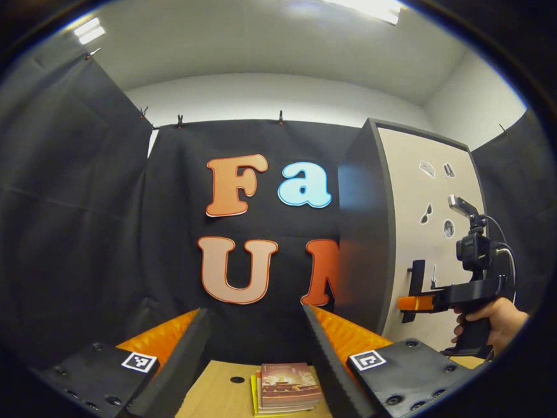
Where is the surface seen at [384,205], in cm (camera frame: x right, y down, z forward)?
(22.0, -0.9, 37.7)

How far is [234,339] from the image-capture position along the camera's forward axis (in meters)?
0.693

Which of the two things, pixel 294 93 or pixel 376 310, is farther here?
pixel 294 93

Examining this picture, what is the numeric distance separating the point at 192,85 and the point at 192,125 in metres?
1.519

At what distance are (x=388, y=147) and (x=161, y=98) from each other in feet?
8.118

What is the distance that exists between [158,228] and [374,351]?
0.879 metres

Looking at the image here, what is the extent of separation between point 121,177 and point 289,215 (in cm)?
73.0

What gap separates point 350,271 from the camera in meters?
0.550

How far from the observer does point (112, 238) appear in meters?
0.558

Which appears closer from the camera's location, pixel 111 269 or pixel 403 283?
pixel 403 283

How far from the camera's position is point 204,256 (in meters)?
0.757

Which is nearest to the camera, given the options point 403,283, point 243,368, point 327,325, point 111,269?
point 327,325

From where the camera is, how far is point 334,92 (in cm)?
176.3

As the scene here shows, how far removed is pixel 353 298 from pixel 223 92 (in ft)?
7.512

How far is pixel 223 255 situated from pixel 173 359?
28.75 inches

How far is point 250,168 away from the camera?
0.898 meters

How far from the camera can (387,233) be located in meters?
0.359

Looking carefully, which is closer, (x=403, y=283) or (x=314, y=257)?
(x=403, y=283)

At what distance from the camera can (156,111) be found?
66.76 inches

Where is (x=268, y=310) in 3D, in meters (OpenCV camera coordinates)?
(-0.030, 0.460, 0.718)

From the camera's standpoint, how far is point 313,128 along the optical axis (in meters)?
0.994

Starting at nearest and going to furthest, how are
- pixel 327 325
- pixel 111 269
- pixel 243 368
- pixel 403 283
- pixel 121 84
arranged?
pixel 327 325 → pixel 403 283 → pixel 111 269 → pixel 243 368 → pixel 121 84

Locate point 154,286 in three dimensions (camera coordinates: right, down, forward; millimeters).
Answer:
(-517, 373, 680)
